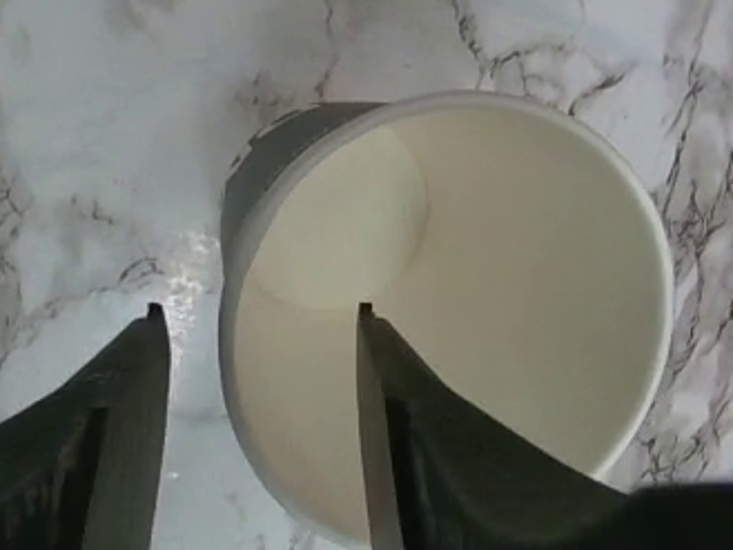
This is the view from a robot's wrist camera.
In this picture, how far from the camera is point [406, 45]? 25.4 centimeters
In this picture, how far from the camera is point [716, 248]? 30.2 centimeters
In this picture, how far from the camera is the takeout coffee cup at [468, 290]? 22.9 centimeters
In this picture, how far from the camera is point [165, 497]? 27.7 centimeters
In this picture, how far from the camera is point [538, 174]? 18.2 centimeters
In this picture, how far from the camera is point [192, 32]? 23.7 centimeters
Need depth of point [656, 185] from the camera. 28.9 centimeters
